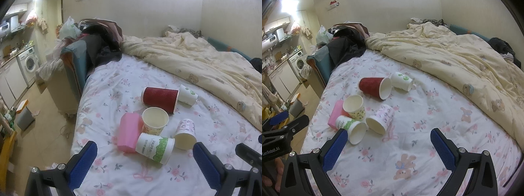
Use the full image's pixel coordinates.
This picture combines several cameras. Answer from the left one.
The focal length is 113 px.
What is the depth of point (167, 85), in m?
0.543
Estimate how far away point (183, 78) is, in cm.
58.6
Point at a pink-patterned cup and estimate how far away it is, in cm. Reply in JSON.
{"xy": [185, 134], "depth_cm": 27.2}
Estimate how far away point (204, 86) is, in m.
0.504
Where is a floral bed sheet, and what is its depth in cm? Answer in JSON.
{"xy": [125, 184], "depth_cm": 21.8}
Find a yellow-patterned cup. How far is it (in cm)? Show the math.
Location: (155, 120)
Edges: (142, 118), (167, 123)
Size in pixels = sqrt((167 - 142)^2 + (123 - 118)^2) = 25 px
Physical size: about 6.7 cm
Depth = focal length * physical size / size in pixels = 113 * 6.7 / 25 = 30.3 cm
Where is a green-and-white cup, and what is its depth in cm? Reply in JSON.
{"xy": [154, 148], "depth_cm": 24.3}
